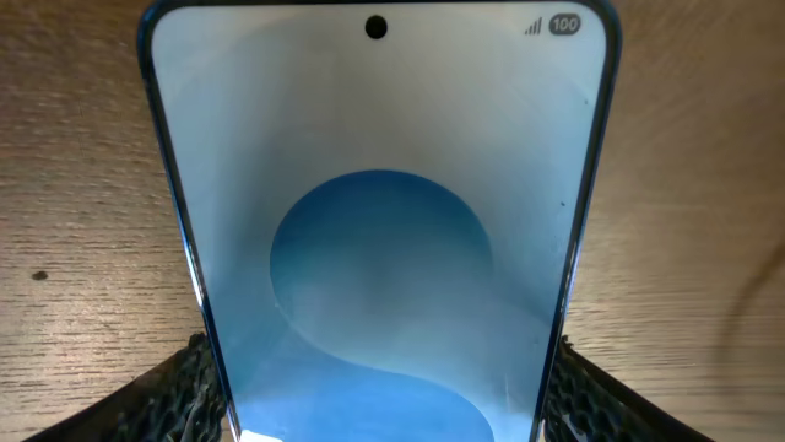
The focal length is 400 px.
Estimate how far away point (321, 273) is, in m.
0.079
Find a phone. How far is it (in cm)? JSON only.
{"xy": [380, 129], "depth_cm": 6.8}
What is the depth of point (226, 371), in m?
0.090
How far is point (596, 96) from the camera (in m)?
0.066
